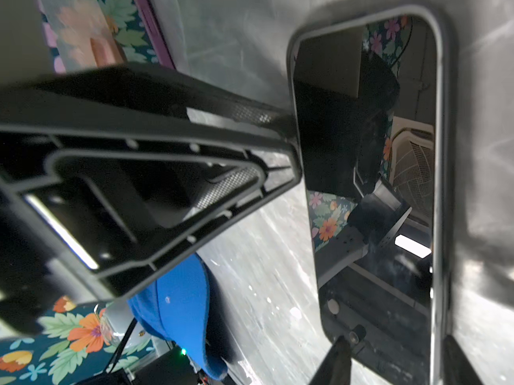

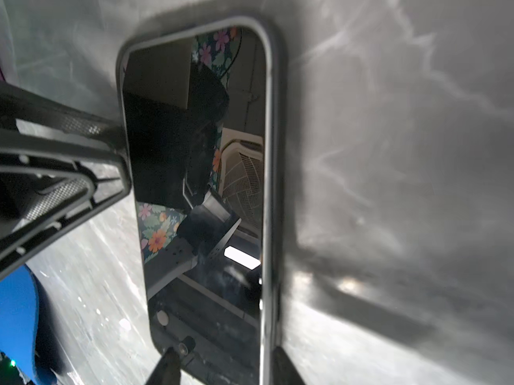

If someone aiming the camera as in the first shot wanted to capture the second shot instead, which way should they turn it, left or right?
right

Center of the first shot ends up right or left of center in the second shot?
left

